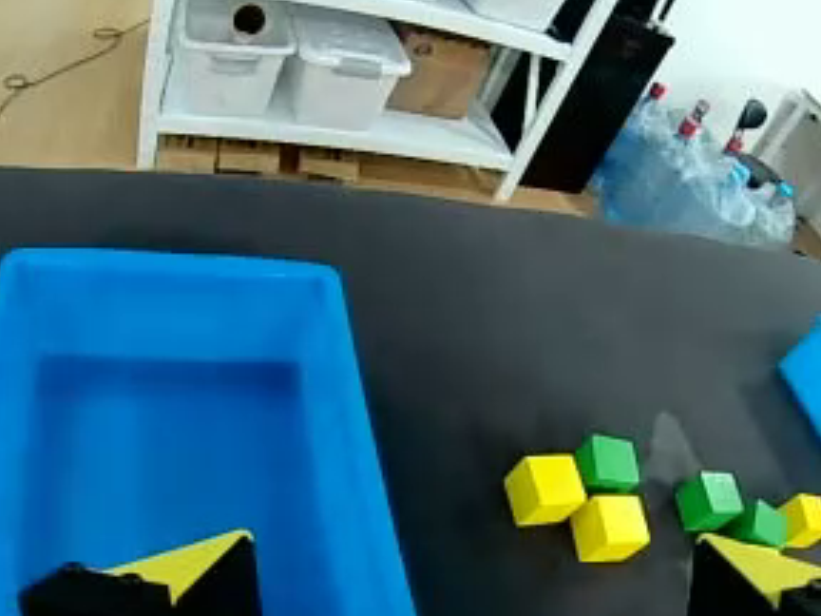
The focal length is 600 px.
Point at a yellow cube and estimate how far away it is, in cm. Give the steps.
Location: (543, 489)
Edge pixels: (509, 494), (580, 484)
Size in the image = sqrt((580 - 509)^2 + (494 - 484)^2) = 72 px
Physical size ≈ 3.9 cm
Distance = focal length * physical size / size in the image = 600 * 3.9 / 72 = 32.5 cm
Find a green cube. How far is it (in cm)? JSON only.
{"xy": [708, 497], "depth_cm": 35.1}
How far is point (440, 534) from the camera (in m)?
0.30
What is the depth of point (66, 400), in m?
0.26
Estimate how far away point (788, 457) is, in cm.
46.3
